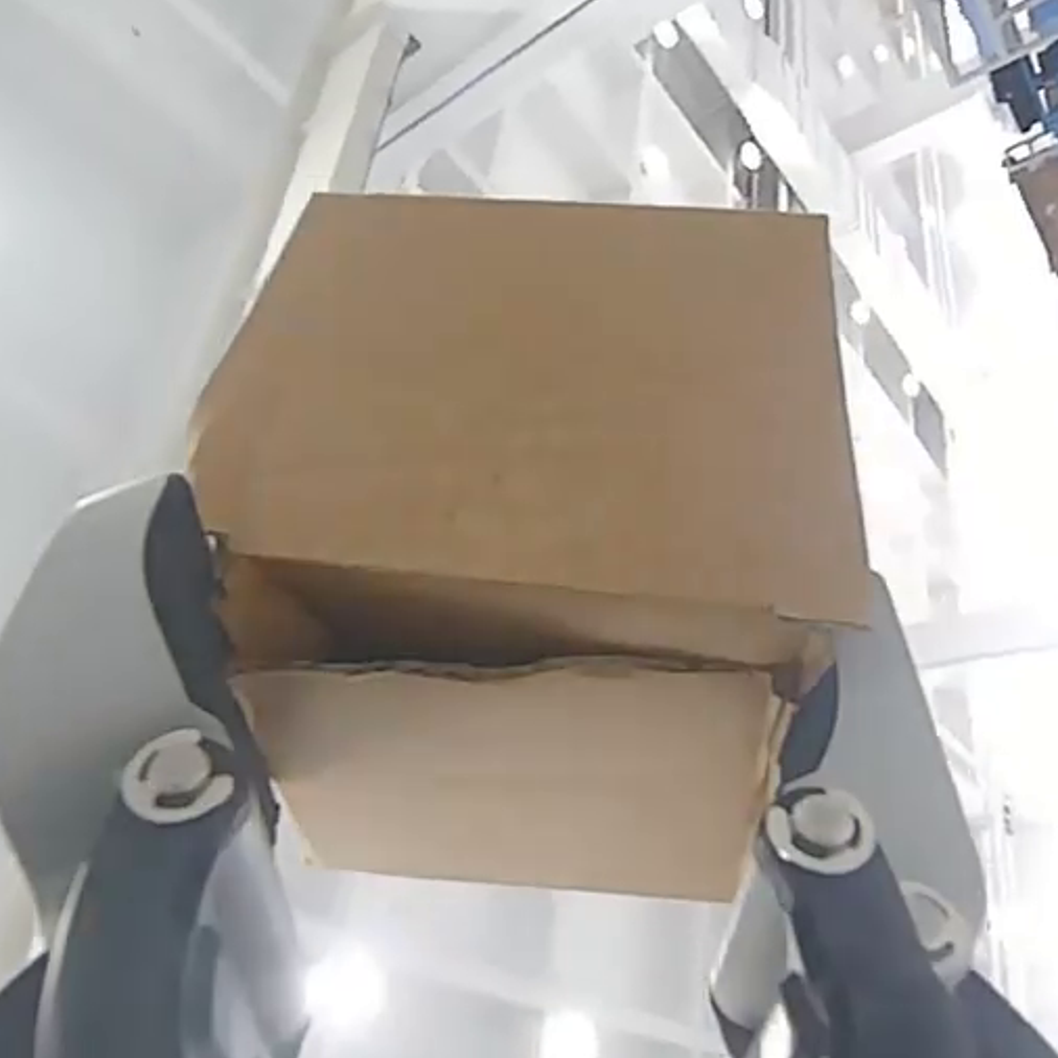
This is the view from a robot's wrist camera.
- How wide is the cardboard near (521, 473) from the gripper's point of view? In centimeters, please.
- 7.1cm.
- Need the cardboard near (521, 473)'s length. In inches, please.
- 4.1in.
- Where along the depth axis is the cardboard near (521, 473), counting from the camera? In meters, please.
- 0.116m.
